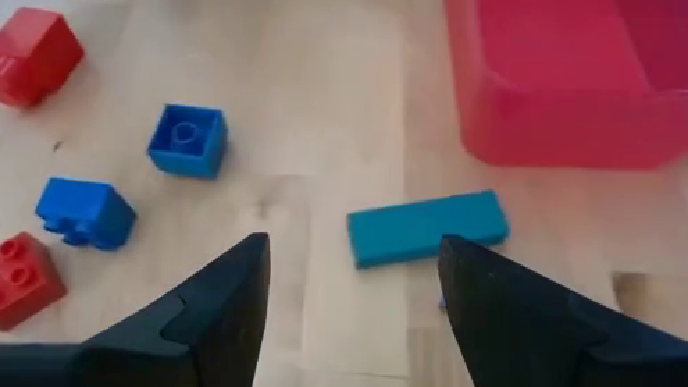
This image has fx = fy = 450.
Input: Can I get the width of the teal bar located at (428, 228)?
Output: From the image, the width of the teal bar located at (428, 228) is estimated at 26 mm.
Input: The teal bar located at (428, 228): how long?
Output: The longest measurement of the teal bar located at (428, 228) is around 73 mm.
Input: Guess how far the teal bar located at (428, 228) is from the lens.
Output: The distance between the lens and the teal bar located at (428, 228) is 208 mm.
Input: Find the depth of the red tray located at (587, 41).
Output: Seen from the camera, the red tray located at (587, 41) lies at a depth of 279 mm.
